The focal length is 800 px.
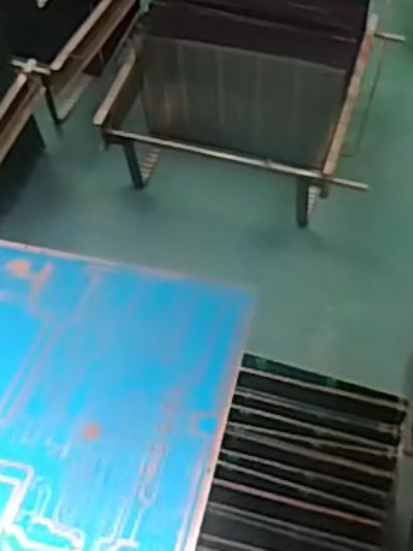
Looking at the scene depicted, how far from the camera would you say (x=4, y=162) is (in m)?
1.49

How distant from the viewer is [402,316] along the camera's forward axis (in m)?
1.41

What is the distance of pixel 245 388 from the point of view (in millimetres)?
986

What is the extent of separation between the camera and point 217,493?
36.52 inches

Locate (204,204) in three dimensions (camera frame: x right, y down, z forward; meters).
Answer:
(-0.004, -0.141, 1.567)

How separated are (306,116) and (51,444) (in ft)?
3.51

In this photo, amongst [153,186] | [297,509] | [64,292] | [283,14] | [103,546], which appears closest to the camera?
[103,546]

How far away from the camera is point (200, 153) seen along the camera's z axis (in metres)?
1.53

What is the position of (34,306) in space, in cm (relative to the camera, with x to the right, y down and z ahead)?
(-12.4, 2.0, 59.9)

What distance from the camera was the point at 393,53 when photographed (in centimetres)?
172.8

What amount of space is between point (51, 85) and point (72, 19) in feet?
0.45

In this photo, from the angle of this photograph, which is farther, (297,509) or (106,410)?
(297,509)

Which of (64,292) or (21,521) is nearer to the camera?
(21,521)

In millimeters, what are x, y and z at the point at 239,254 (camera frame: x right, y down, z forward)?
(66, -45, 1573)

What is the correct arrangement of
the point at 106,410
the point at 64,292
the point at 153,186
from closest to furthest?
the point at 106,410
the point at 64,292
the point at 153,186

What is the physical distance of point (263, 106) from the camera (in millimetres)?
1492

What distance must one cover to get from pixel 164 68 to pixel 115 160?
215 mm

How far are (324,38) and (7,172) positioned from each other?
2.131 ft

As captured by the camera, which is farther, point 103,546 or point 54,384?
point 54,384

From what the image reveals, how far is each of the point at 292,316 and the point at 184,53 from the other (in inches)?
20.73

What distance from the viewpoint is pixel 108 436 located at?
517 millimetres

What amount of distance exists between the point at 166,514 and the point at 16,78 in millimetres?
1095

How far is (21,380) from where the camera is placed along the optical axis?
1.800 ft
